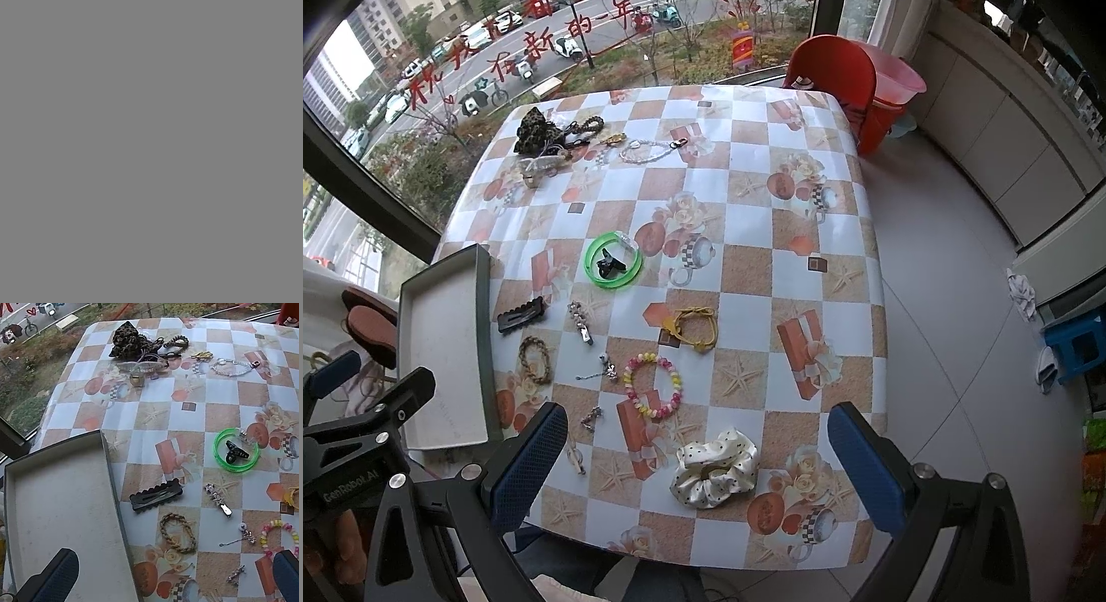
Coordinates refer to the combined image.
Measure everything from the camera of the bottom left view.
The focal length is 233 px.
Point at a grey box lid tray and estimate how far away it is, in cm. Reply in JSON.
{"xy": [66, 520], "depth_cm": 34.8}
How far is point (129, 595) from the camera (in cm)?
30.8
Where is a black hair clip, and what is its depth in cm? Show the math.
Position in the image: (157, 496)
Edges: (131, 505), (181, 485)
Apparent size = sqrt((181 - 131)^2 + (505 - 485)^2) = 54 px
Real size: about 8.2 cm
Depth = focal length * real size / apparent size = 233 * 8.2 / 54 = 35.4 cm
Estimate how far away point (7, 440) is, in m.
0.72
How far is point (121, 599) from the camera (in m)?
0.30
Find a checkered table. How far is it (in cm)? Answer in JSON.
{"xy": [247, 404], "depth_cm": 40.6}
